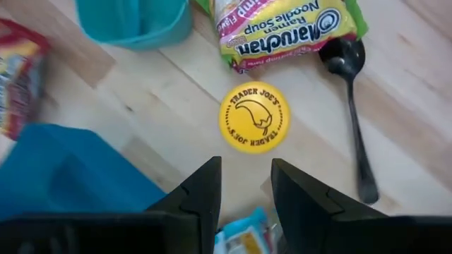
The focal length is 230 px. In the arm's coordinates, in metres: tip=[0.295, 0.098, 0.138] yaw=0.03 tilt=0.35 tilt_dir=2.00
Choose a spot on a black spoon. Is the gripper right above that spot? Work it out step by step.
Black spoon: at (342, 53)
Spot straight below the gripper: (251, 153)
Offset right in the image ≈ 0.087 m
Offset up in the image ≈ 0.089 m
Image right, in the arm's axes = (cos(yaw), sin(yaw)) = (cos(0.03), sin(0.03)) = (1.000, 0.030)
Image up, in the arm's axes = (-sin(yaw), cos(yaw)) = (-0.030, 1.000)
Move = offset right × image right + offset up × image up = 0.087 × (1.000, 0.030) + 0.089 × (-0.030, 1.000) = (0.084, 0.092) m
Target = tip + move = (0.295, 0.098) + (0.084, 0.092) = (0.379, 0.190) m
Length of the move = √(0.084² + 0.092²) = 0.125 m
Lined up (within 0.02 m)? 0.125 ≥ 0.02, so no
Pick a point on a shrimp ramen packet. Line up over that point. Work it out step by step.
Shrimp ramen packet: at (270, 30)
Spot straight below the gripper: (251, 153)
Offset right in the image ≈ 0.015 m
Offset up in the image ≈ 0.104 m
Image right, in the arm's axes = (cos(yaw), sin(yaw)) = (cos(0.03), sin(0.03)) = (1.000, 0.030)
Image up, in the arm's axes = (-sin(yaw), cos(yaw)) = (-0.030, 1.000)
Move = offset right × image right + offset up × image up = 0.015 × (1.000, 0.030) + 0.104 × (-0.030, 1.000) = (0.012, 0.104) m
Target = tip + move = (0.295, 0.098) + (0.012, 0.104) = (0.307, 0.202) m
Length of the move = √(0.012² + 0.104²) = 0.105 m
Lined up before moving (within 0.02 m)? 0.105 ≥ 0.02, so no
